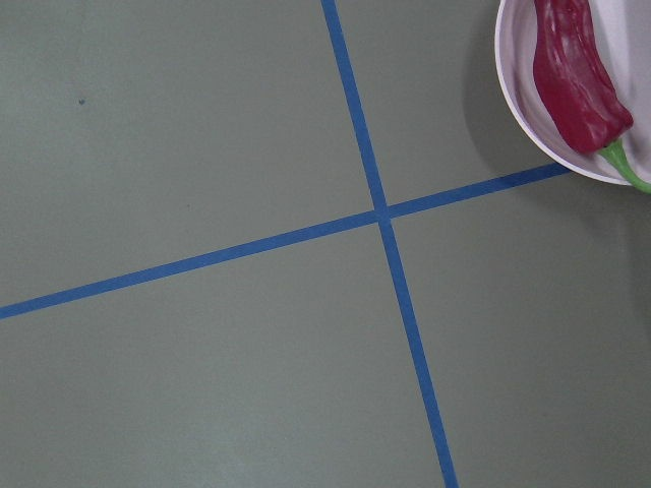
(1) camera to the surface at (403, 130) distance pls
Solution: The camera is 0.366 meters from the surface at (403, 130).
(2) Estimate depth: the surface at (385, 455).
Solution: Maybe 0.388 meters.
(3) What's the 3D distance the surface at (302, 77) to the surface at (527, 191)?
Solution: roughly 0.194 meters
(4) distance from camera to the surface at (302, 77)?
Solution: It's about 0.371 meters away.
(5) Find the distance between the surface at (608, 338) and the camera.
Solution: Estimated at 0.360 meters.
(6) What's the distance between the surface at (385, 455) and the surface at (403, 130)?
Solution: That's roughly 0.264 meters.
